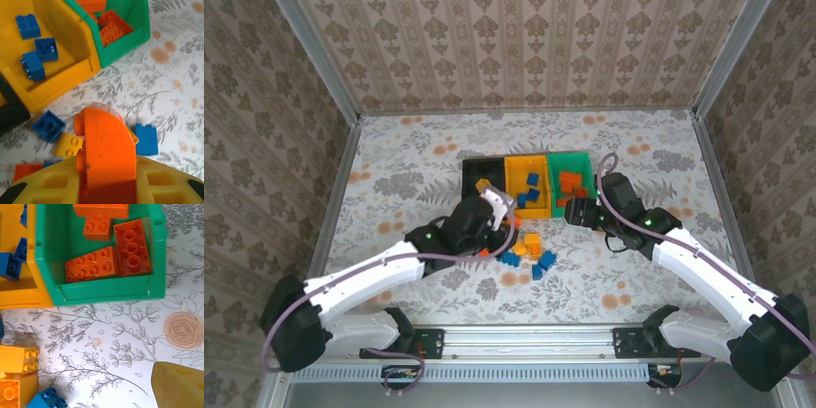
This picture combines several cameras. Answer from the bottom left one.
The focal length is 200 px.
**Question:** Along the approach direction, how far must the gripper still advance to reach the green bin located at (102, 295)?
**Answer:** Approx. 126 mm

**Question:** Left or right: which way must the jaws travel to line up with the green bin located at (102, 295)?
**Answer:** Right

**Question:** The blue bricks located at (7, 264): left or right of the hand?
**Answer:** Left

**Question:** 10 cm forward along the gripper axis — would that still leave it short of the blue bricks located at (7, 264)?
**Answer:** Yes

